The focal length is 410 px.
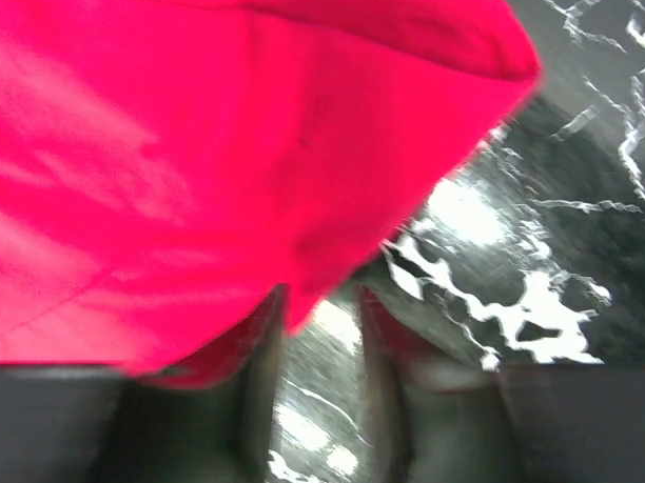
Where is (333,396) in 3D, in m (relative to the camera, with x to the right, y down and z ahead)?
(0.005, 0.068, 0.182)

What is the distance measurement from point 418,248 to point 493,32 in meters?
0.08

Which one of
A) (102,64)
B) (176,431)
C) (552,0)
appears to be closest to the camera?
(176,431)

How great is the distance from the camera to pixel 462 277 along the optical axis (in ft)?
0.52

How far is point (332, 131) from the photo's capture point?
0.493 feet

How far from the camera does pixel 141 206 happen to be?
0.17m

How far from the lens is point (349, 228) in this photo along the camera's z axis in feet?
0.52

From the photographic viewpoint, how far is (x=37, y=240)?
0.583 feet

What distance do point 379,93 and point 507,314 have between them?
9.7 centimetres

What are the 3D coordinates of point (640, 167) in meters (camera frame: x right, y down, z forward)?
(0.110, -0.025, 0.140)

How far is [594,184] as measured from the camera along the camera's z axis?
143mm

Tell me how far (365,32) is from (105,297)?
0.15 m

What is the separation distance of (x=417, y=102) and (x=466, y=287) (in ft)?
0.24

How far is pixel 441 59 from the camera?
0.455 feet

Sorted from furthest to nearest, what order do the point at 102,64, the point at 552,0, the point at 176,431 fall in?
the point at 102,64 → the point at 552,0 → the point at 176,431

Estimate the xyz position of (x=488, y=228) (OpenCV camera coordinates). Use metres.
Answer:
(0.062, -0.005, 0.153)

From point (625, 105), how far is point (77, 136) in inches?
7.92

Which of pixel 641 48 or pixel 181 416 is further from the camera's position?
pixel 641 48

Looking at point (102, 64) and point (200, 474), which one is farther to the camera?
point (102, 64)

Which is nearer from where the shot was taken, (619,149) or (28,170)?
(619,149)

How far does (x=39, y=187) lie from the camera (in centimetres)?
17.1

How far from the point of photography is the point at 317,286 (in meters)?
0.17

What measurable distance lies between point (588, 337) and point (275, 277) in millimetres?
124
